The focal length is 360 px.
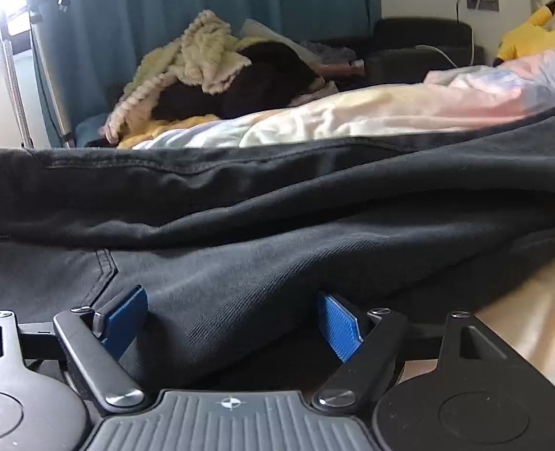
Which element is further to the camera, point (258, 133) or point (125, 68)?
point (125, 68)

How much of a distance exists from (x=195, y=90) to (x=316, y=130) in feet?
2.488

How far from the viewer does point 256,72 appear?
1.019 metres

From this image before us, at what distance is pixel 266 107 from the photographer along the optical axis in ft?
3.340

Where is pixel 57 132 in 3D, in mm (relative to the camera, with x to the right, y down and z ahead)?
(-695, -294, 972)

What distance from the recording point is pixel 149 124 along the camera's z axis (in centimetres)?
105.4

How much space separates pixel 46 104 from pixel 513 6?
1796 mm

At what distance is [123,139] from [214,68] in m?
0.359

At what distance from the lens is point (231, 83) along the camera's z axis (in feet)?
3.339

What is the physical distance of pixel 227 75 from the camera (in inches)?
40.24

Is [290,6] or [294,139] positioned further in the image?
[290,6]

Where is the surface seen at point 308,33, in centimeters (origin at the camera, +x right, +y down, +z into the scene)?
(16.6, -90.6, 154.9)

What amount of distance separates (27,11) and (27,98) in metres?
0.323

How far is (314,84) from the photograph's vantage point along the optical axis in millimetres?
1181

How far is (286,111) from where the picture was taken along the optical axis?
1.572 feet

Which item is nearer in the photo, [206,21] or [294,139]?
[294,139]

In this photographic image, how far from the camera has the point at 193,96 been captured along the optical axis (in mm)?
1061
